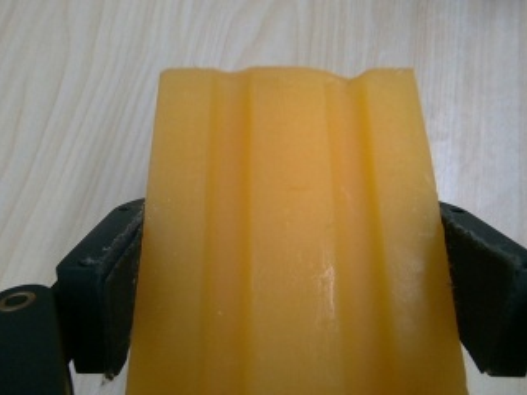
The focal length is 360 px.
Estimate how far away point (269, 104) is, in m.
0.085
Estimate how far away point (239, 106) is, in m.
0.086
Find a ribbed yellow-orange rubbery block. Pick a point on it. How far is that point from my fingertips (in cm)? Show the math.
Where the fingertips would meet: pixel (284, 221), depth ~ 11.4 cm
Ribbed yellow-orange rubbery block: pixel (295, 300), depth ~ 7.2 cm
Forward = object depth - fingertip depth = 7.2 - 11.4 = -4.2 cm
Right of the fingertips ~ -0.1 cm
Down from the fingertips ~ 1.3 cm
Distance = sqrt(forward**2 + right**2 + down**2) = sqrt((-4.2)**2 + (-0.1)**2 + 1.3**2) = 4.4 cm
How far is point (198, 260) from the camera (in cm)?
7.6
